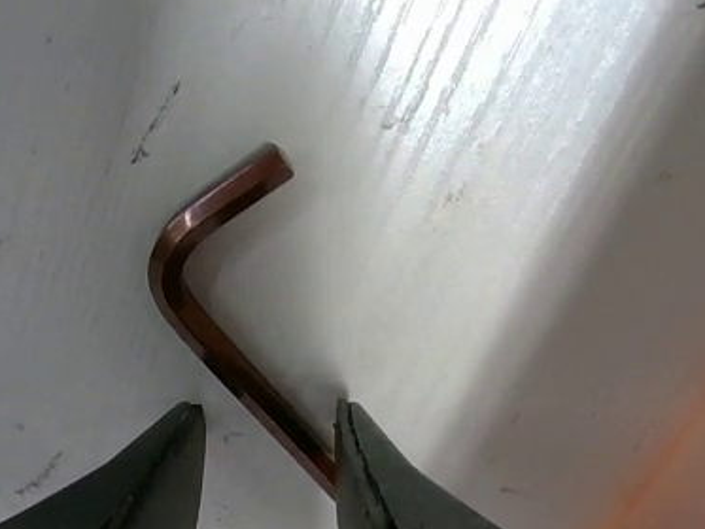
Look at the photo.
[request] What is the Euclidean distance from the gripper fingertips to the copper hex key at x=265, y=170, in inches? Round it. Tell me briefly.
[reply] The separation between the fingertips and the copper hex key at x=265, y=170 measures 2 inches.
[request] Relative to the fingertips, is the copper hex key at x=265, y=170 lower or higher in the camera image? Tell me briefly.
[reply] The copper hex key at x=265, y=170 is higher in the camera image.
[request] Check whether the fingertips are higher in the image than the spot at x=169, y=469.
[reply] Yes.
